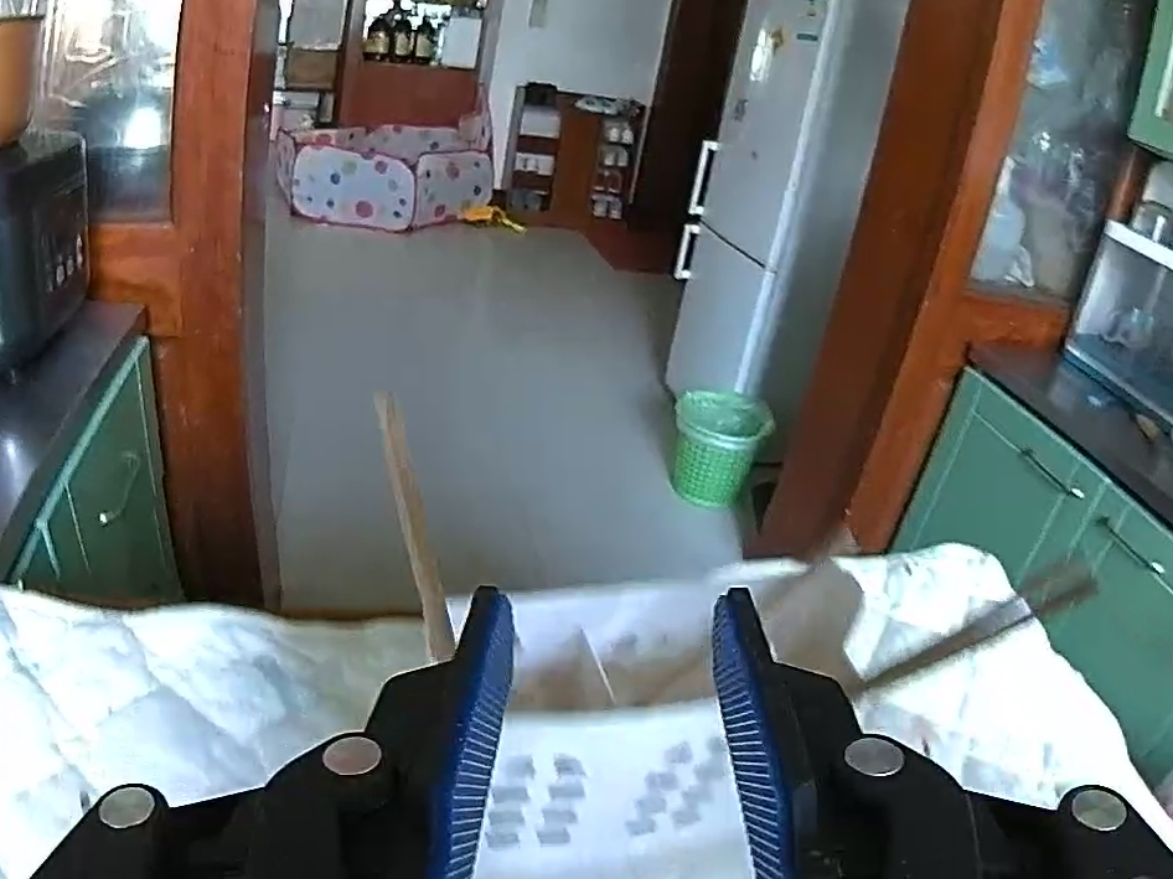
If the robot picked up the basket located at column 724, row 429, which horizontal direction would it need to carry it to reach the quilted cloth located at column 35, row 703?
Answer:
left
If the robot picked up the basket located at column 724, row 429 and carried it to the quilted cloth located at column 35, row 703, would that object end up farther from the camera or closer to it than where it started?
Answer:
closer
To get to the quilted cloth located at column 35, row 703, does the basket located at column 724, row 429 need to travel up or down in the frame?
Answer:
down
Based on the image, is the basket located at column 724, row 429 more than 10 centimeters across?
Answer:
Yes
